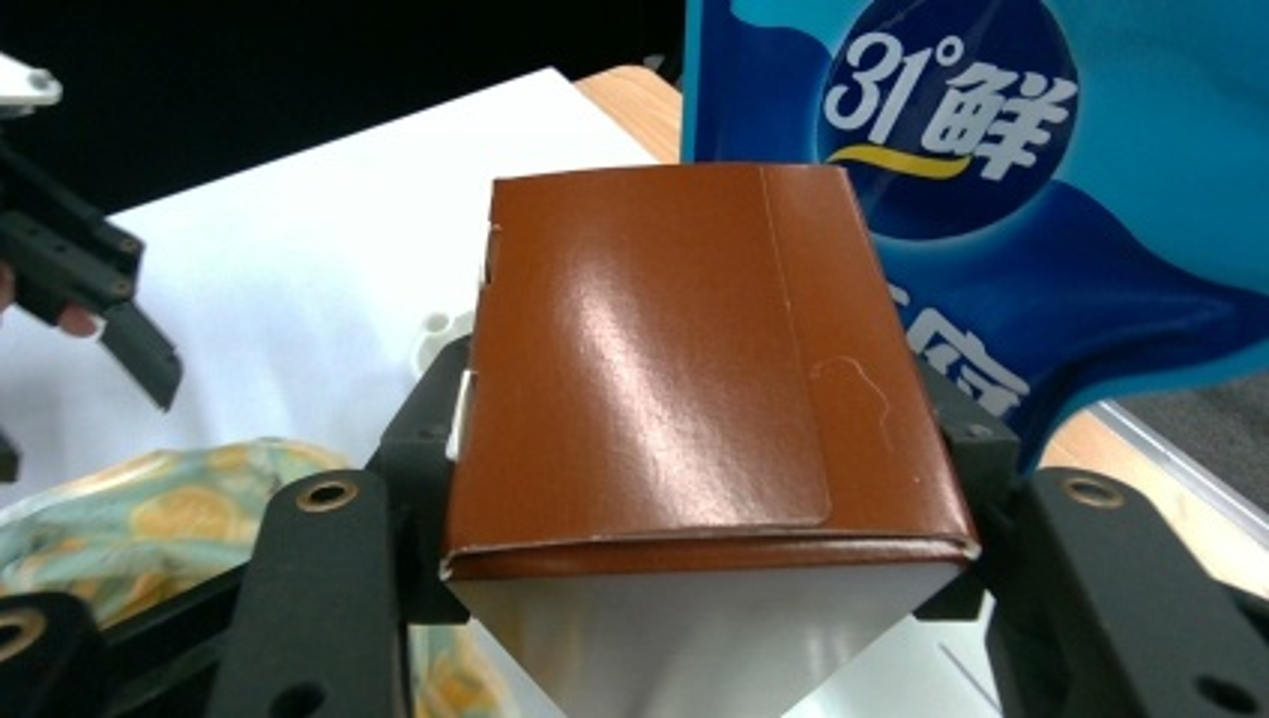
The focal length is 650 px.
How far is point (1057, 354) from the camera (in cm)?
15.7
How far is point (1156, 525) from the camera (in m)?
0.066
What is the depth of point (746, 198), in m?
0.094
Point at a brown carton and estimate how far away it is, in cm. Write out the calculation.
Location: (689, 372)
Edge pixels: (462, 441), (941, 441)
Size in the image = 941 - 462 = 479 px
Physical size ≈ 5.3 cm
Depth = focal length × physical size / size in the image = 650 × 5.3 / 479 = 7.2 cm
